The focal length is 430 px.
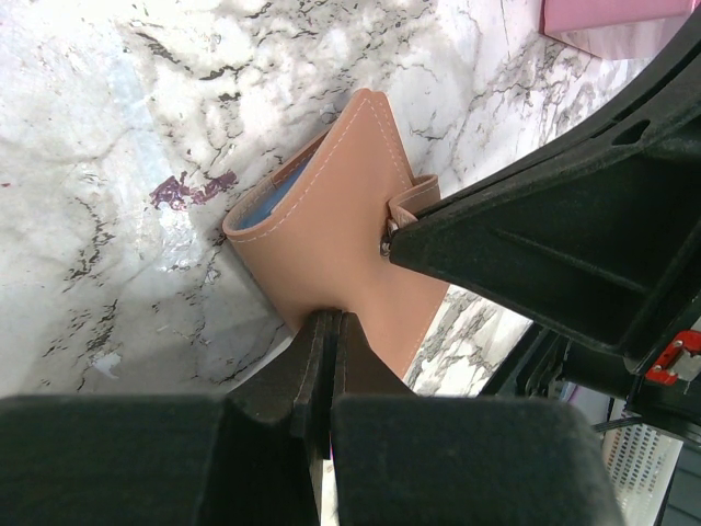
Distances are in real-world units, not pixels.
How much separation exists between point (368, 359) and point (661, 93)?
0.335 ft

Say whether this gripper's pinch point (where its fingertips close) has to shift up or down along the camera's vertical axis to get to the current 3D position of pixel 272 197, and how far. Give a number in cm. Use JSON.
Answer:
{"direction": "up", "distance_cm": 4.0}

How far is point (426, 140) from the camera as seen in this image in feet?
0.628

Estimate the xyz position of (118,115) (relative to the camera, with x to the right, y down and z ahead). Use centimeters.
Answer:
(-5.5, -3.6, 9.9)

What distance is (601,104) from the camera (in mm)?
375

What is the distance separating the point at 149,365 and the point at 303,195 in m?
0.064

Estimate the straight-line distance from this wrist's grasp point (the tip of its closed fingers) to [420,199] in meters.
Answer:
0.058

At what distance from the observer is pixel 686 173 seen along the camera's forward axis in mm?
110

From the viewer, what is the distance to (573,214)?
0.128 meters

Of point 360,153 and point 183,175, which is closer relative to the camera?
point 183,175

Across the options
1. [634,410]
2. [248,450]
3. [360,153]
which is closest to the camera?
[248,450]

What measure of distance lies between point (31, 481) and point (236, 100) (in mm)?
110

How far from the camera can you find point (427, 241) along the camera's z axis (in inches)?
5.87

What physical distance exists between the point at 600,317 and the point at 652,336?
0.018 metres

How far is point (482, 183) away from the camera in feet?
0.478

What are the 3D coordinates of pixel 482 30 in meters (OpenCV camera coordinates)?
(0.062, -0.116, 0.206)

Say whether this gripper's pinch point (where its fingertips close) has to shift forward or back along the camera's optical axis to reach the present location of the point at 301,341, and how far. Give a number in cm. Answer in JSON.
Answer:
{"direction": "back", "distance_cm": 3.8}

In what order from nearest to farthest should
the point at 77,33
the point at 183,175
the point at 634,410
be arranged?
the point at 77,33
the point at 183,175
the point at 634,410

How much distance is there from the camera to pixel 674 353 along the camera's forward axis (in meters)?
0.117

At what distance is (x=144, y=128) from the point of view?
0.103 m

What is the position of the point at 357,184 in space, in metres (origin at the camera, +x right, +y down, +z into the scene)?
(0.001, -0.028, 0.141)

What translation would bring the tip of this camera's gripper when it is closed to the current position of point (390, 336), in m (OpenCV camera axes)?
(0.022, 0.009, 0.027)

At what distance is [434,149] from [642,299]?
10.8 centimetres

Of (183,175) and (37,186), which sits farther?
(183,175)

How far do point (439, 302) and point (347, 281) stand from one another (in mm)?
72

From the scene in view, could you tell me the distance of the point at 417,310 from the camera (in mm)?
189

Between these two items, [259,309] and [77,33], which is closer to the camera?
[77,33]
